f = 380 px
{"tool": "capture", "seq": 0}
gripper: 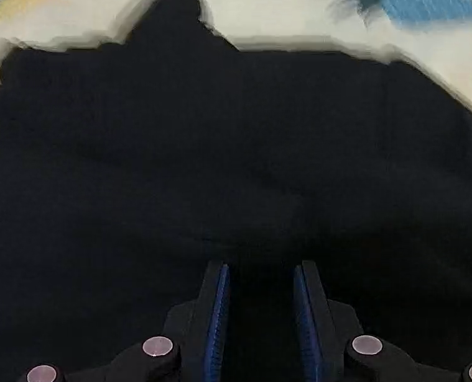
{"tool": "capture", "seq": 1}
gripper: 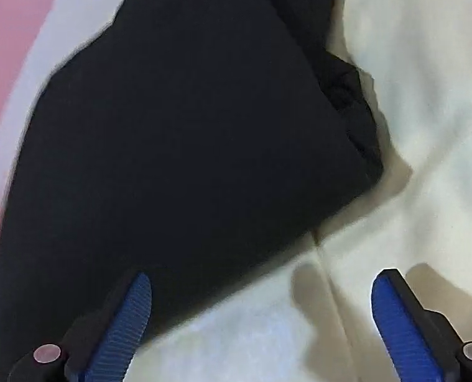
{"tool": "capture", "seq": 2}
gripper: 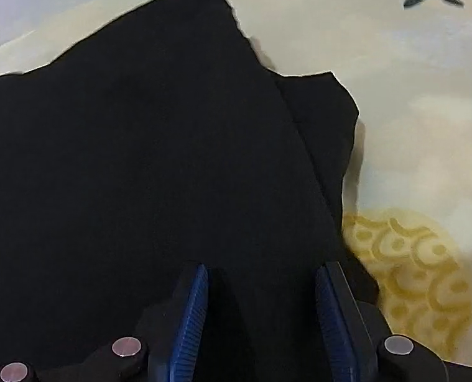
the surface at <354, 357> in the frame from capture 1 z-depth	0.125 m.
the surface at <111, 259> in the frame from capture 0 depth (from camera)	0.149 m.
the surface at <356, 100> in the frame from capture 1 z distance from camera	0.160 m.
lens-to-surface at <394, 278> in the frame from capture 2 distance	0.178 m.
